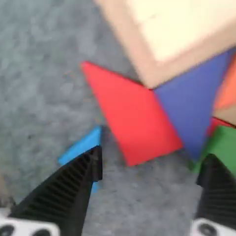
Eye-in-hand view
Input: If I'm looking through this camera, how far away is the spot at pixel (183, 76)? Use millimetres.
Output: 124 millimetres.
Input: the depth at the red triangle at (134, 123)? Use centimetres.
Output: 13.8 centimetres.
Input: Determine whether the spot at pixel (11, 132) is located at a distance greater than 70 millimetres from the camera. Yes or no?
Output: Yes.
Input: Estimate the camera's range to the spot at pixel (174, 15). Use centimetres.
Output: 11.4 centimetres.
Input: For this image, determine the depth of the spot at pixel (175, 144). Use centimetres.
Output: 14.7 centimetres.
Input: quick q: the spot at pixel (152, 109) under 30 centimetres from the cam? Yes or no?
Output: Yes.
